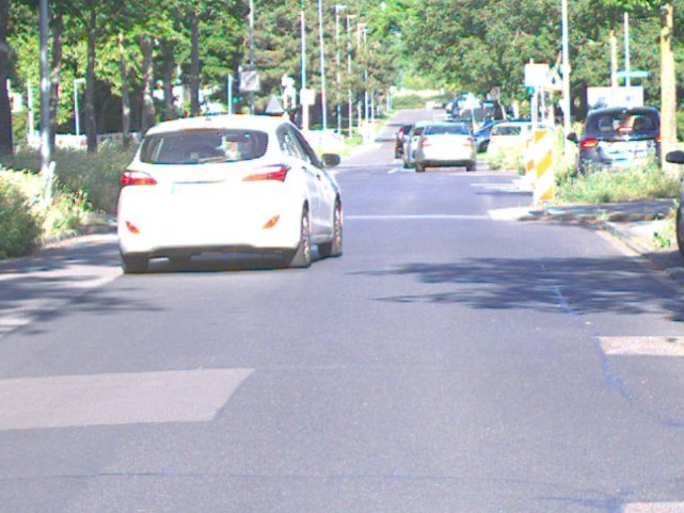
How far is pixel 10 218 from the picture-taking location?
40.7 meters

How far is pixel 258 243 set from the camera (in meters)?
34.8

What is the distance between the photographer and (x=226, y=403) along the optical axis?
60.7 ft

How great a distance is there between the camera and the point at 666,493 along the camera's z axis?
14.0 m
